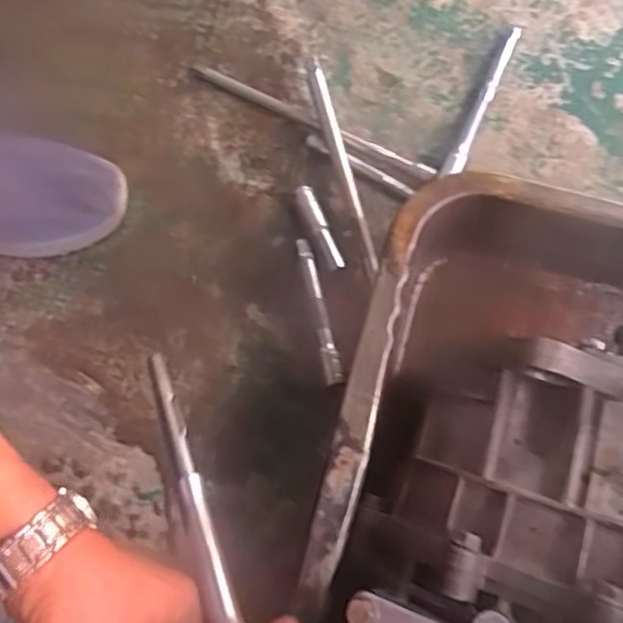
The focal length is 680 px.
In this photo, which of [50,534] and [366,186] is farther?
[366,186]

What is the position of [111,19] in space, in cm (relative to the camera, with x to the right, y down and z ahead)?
(-20.1, -29.5, 65.5)

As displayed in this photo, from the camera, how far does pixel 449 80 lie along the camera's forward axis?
2.023ft

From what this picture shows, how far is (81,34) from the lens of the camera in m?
0.654

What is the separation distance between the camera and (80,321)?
57.0cm

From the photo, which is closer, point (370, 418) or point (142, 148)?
point (370, 418)

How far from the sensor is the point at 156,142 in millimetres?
614

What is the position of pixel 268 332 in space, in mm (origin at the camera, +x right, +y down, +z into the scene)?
(-35, 15, 563)

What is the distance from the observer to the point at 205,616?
34.6 centimetres

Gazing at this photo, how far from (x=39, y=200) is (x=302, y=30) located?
0.297m

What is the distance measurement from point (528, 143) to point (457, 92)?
0.268 feet

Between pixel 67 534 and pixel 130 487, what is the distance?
21.5cm

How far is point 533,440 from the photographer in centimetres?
38.9

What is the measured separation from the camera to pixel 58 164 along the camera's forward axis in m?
0.562

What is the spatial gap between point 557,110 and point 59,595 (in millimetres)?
540

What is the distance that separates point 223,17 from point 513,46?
0.932 feet

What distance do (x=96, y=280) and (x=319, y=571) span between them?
30.2cm

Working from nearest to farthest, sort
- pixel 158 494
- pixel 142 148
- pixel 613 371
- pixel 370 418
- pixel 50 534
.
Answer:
pixel 50 534, pixel 613 371, pixel 370 418, pixel 158 494, pixel 142 148

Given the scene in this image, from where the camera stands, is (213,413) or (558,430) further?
(213,413)

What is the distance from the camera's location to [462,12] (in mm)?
635

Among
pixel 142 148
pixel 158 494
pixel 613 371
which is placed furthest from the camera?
pixel 142 148

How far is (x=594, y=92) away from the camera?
0.606 metres

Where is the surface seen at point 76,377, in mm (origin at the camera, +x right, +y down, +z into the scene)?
(-189, 51, 559)
